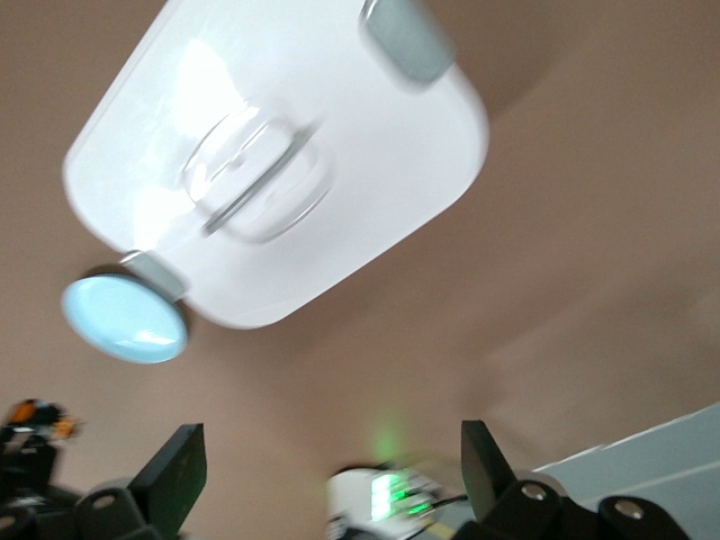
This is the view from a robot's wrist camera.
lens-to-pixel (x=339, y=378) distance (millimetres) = 747
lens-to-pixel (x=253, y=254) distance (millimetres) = 406
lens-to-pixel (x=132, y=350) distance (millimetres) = 748
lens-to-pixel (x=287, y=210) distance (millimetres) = 375
